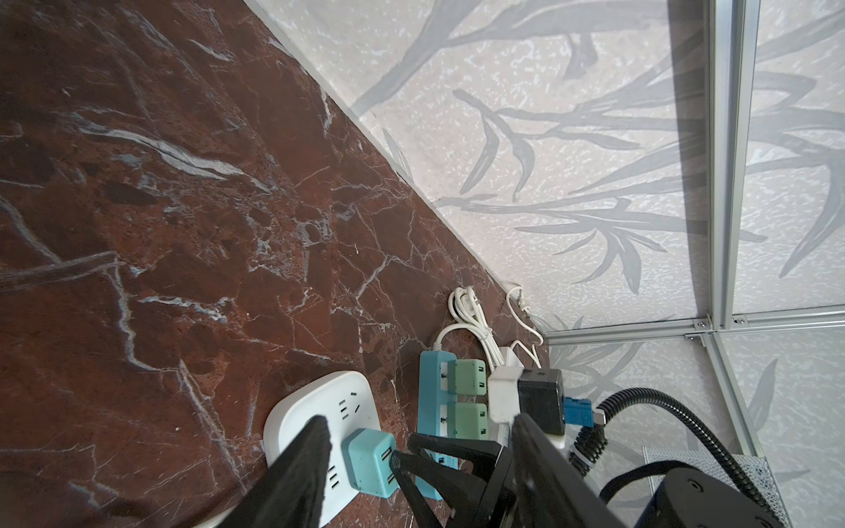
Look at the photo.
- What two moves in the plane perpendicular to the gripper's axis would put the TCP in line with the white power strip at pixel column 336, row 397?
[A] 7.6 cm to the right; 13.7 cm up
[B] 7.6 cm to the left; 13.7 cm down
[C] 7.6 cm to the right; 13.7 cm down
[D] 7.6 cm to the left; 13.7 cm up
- B
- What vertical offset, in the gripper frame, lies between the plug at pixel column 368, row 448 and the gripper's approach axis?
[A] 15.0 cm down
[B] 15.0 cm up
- A
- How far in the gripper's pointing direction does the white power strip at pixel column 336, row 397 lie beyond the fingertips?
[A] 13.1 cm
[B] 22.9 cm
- A
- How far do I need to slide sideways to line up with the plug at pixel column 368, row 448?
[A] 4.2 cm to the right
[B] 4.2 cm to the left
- B
